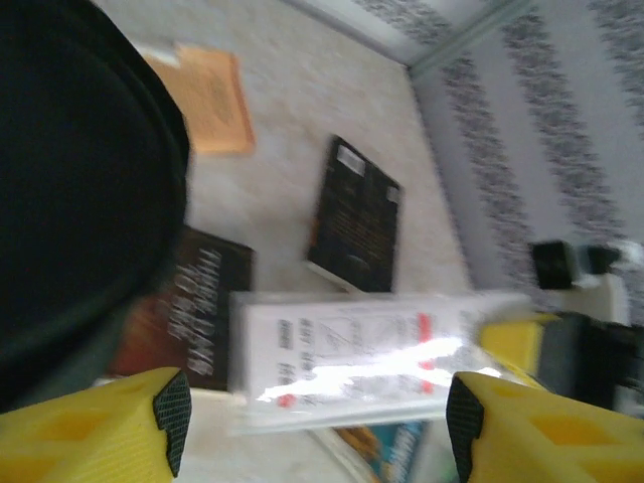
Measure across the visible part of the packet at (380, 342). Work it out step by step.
Real size ≈ 8.5 cm
Opposite edges: (380, 295), (382, 423)
Size in pixels = √((382 - 380)² + (423 - 295)²) = 128 px
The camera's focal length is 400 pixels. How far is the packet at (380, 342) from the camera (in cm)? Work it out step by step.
Depth = focal length × real size / size in pixels = 400 × 8.5 / 128 = 26.6 cm
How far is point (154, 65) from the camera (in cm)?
36.7
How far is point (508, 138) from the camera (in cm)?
75.5
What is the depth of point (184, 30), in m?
0.436
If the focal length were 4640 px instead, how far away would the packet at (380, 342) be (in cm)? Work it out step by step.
Depth = focal length × real size / size in pixels = 4640 × 8.5 / 128 = 308.1 cm
